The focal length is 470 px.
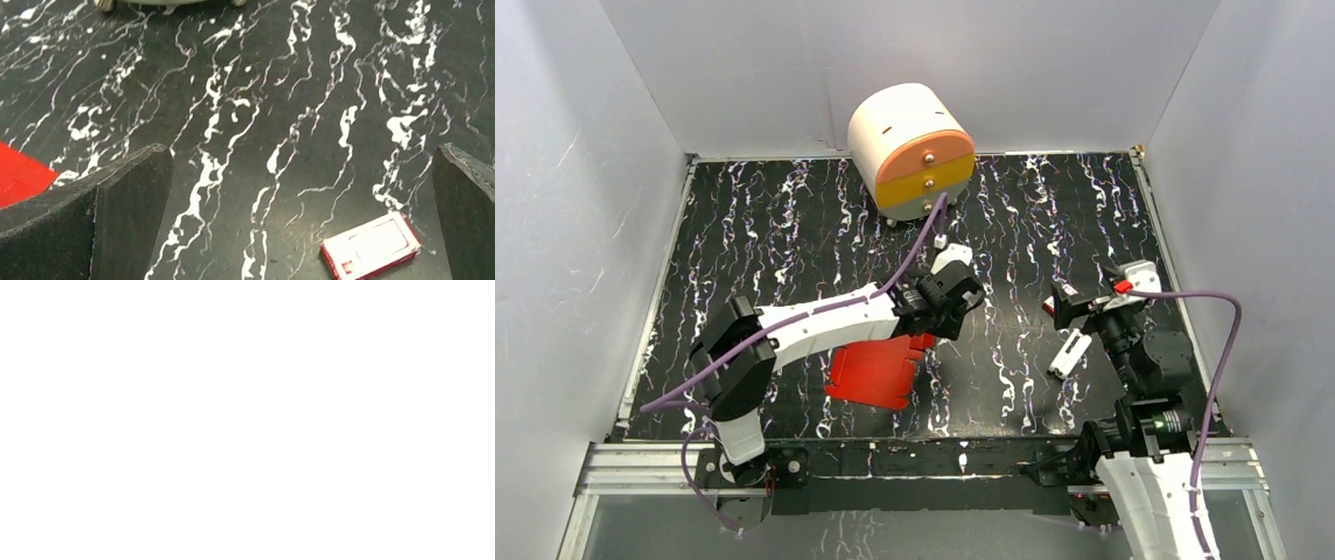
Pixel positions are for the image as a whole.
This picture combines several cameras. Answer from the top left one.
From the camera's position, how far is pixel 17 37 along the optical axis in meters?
0.549

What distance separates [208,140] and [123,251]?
33.4 centimetres

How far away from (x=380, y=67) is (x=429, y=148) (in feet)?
0.374

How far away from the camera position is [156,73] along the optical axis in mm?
510

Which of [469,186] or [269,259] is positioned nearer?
[469,186]

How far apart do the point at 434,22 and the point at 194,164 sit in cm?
33.7

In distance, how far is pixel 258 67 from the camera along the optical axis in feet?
1.669

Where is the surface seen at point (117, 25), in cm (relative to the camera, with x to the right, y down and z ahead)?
(-14.6, -13.2, 55.7)

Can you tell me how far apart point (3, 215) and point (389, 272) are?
1.075 ft

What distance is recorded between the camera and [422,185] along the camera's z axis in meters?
0.413

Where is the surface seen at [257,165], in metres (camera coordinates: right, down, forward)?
(0.011, 0.023, 0.435)

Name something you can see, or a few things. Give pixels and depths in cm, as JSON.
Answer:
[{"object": "tiny red-and-white packet", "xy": [368, 247], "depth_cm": 36.5}]

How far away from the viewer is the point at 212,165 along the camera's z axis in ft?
1.438

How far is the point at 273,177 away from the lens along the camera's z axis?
0.428 m

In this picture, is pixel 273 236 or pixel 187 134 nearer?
pixel 273 236

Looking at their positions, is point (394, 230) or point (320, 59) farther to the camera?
point (320, 59)

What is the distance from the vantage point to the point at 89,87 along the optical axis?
19.77 inches

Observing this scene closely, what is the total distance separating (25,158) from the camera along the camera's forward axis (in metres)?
0.452
